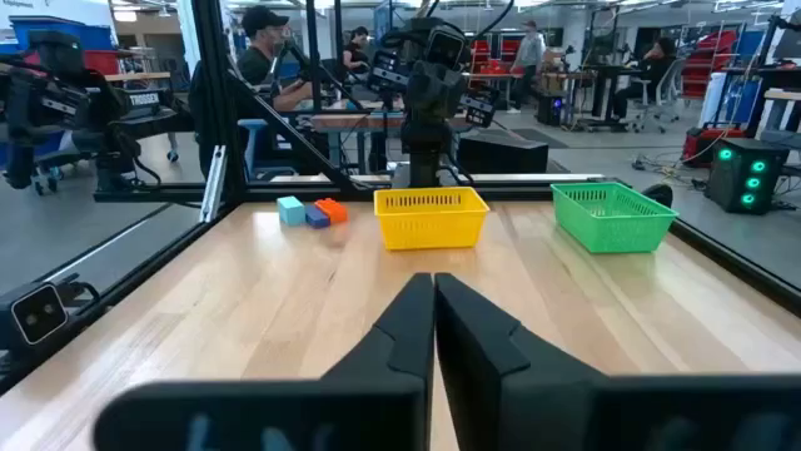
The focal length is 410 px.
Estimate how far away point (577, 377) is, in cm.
5.5
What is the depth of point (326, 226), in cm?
64.7
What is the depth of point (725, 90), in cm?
387.4
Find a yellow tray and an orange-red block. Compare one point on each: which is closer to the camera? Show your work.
Yellow tray: pixel (429, 217), depth ≈ 53.3 cm
Orange-red block: pixel (334, 211), depth ≈ 66.6 cm
Comparison: 53.3 < 66.6
Answer: yellow tray
